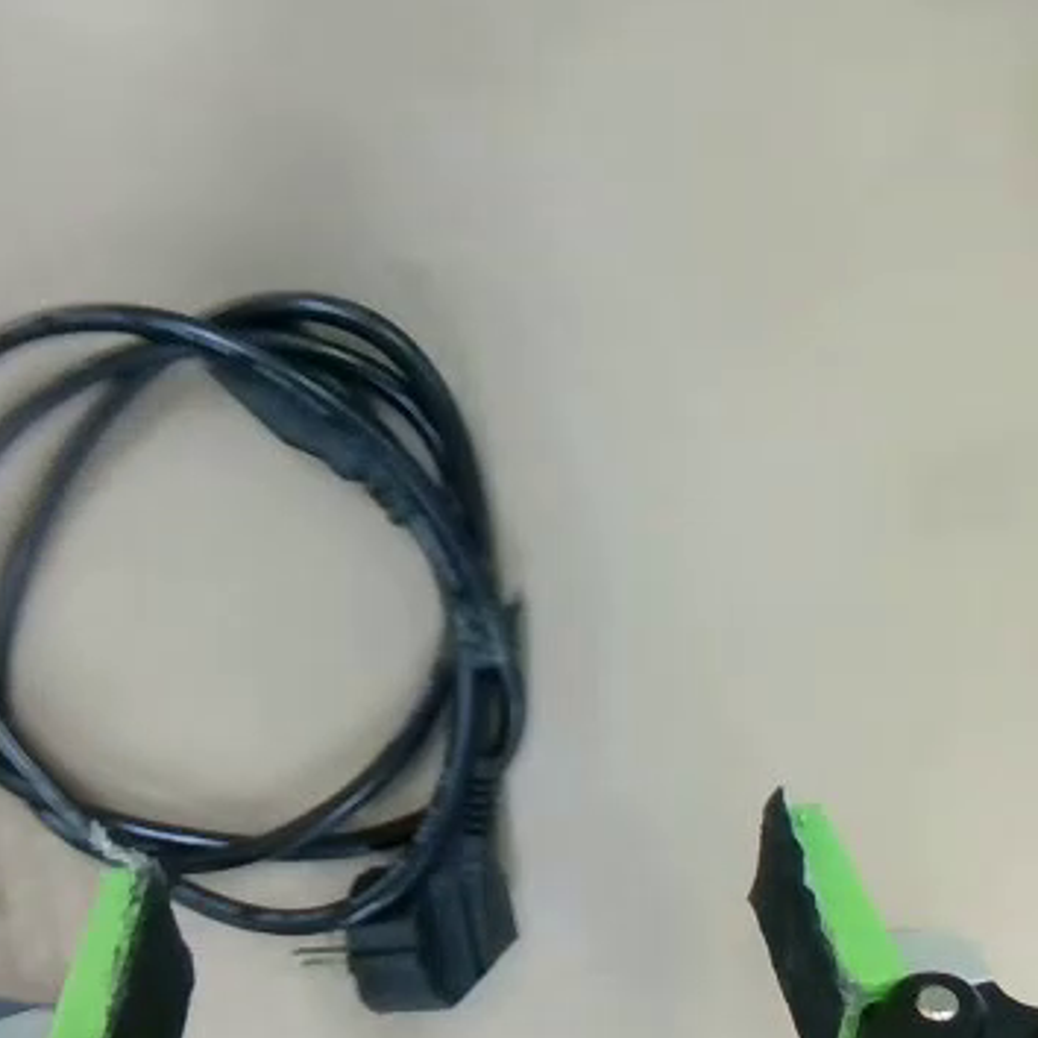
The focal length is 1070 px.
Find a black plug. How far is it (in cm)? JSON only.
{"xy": [417, 960], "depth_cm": 23.8}
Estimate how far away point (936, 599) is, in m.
0.246
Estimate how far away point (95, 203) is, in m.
0.242
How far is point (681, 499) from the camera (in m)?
0.246
